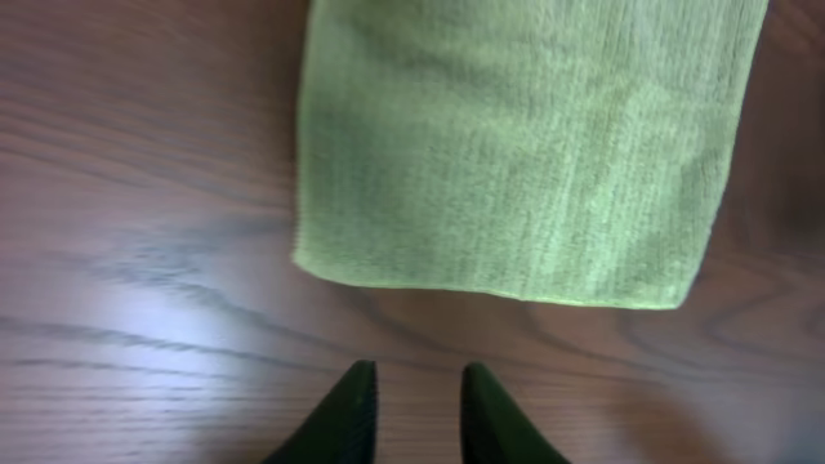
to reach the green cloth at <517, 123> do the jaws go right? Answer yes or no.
yes
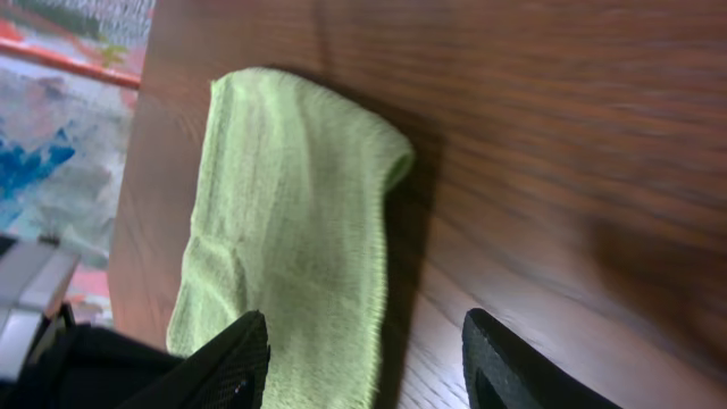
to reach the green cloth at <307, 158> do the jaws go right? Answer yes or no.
no
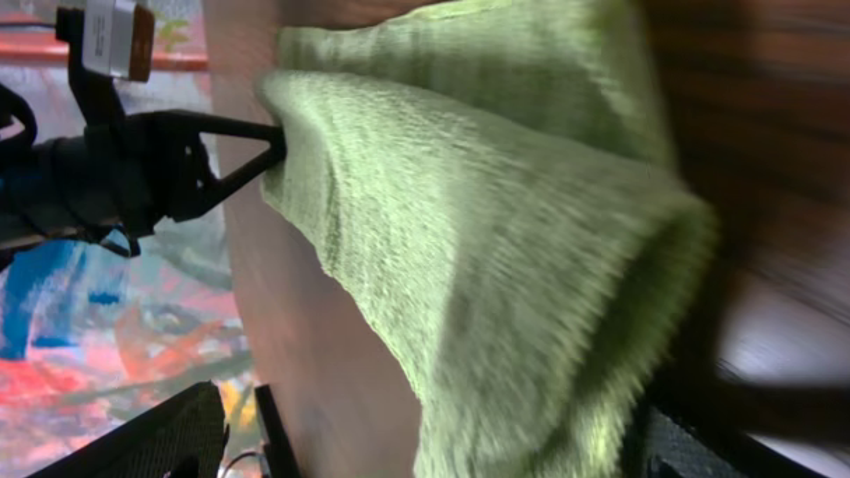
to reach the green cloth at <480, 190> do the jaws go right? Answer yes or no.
yes
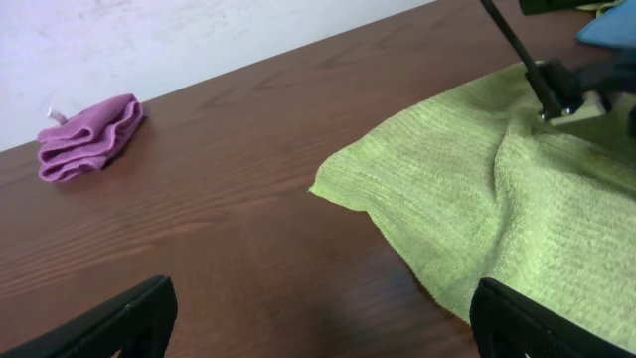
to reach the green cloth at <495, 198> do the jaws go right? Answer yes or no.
yes
